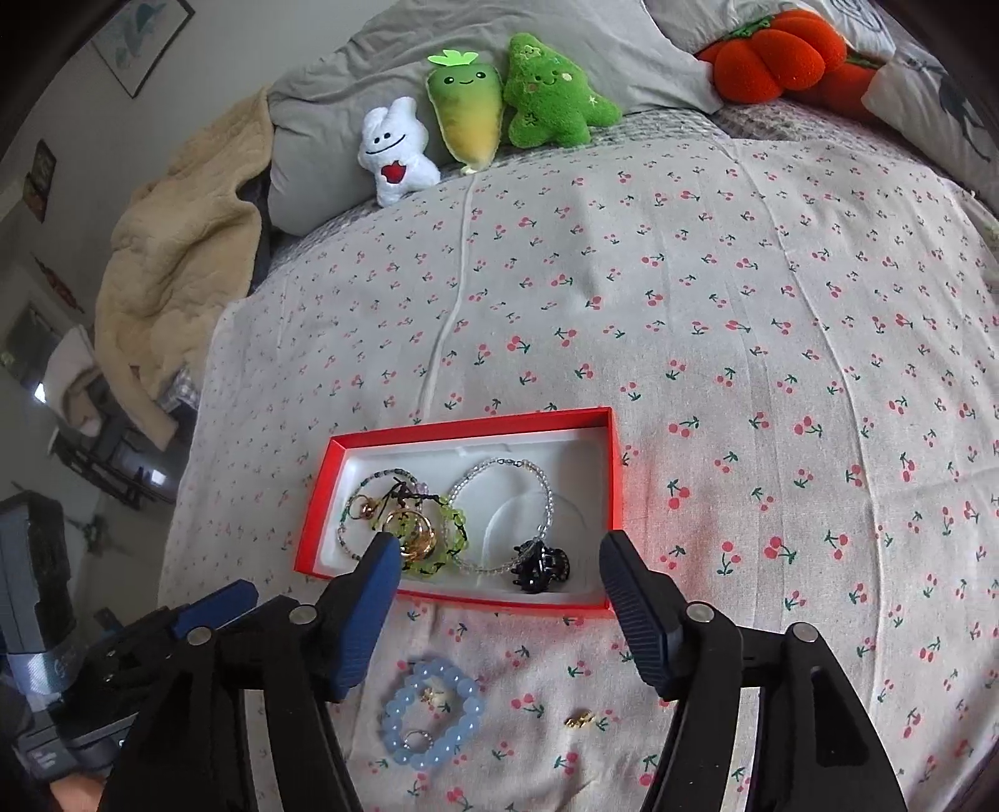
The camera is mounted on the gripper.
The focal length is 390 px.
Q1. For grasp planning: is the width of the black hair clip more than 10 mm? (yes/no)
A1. Yes

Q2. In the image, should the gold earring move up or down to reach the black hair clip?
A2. up

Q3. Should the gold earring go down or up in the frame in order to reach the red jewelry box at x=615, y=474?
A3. up

